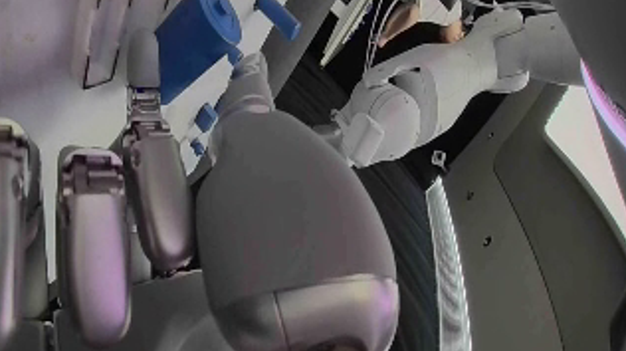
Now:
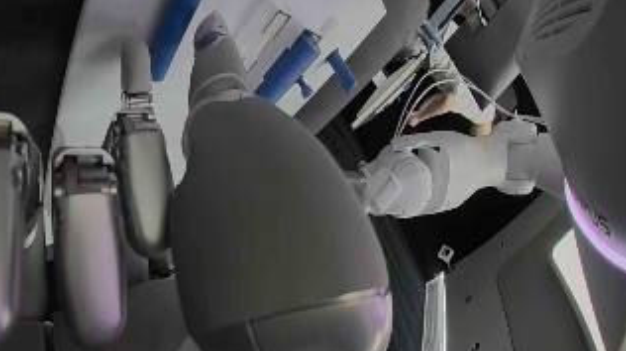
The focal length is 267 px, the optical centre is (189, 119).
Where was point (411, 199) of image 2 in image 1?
[397, 138]
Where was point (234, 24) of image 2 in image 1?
[58, 14]
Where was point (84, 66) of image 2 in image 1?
out of view
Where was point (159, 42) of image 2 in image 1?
out of view
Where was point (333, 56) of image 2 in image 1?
out of view
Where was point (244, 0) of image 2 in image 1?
out of view
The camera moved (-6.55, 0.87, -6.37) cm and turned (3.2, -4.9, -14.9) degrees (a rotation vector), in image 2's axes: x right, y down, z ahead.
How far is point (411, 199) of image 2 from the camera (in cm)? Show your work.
In image 1: (397, 138)
Lens distortion: too large to triangulate
Estimated depth: about 31.8 cm
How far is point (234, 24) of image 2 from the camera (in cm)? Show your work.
In image 1: (58, 14)
Lens distortion: too large to triangulate
Estimated depth: about 17.1 cm
